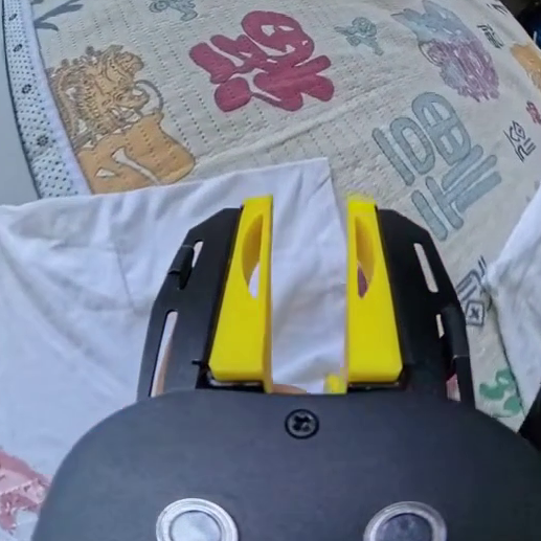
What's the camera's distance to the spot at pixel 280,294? 277mm
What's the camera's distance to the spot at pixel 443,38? 342mm
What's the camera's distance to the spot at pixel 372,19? 315mm
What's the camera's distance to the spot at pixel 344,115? 299mm
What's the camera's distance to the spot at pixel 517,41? 400mm
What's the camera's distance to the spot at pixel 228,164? 274mm
